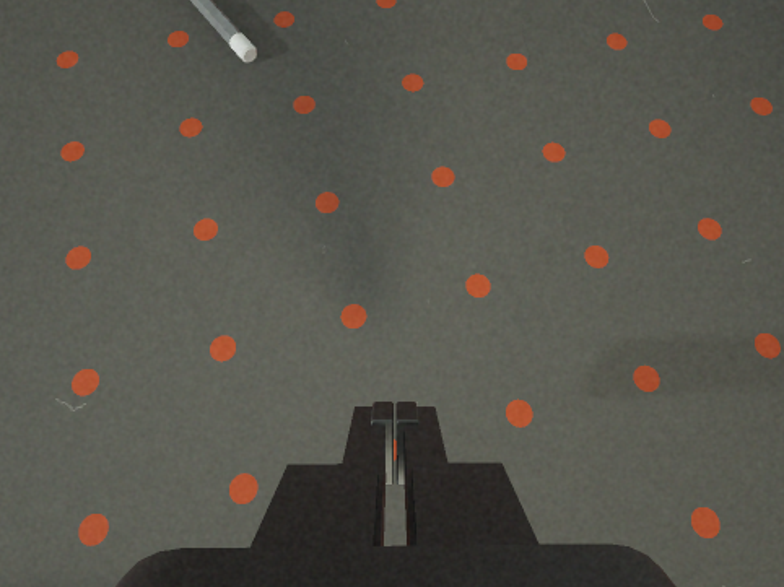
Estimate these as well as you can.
<question>Left or right: which way must the jaws travel to line up with the pencil at pixel (x=215, y=17)? Answer in a sentence.</question>
<answer>Pretty sure it's left.</answer>
<question>Before grasping the point at (x=493, y=210), what lateral and vertical alignment move is needed in cm? Answer in a sentence.</question>
<answer>It needs 4.7 cm right and 7.3 cm up.</answer>
<question>How far should I advance the hand so its fingertips are level with the pencil at pixel (x=215, y=17) in cm? Tell me briefly.</question>
<answer>Approx. 11.7 cm.</answer>
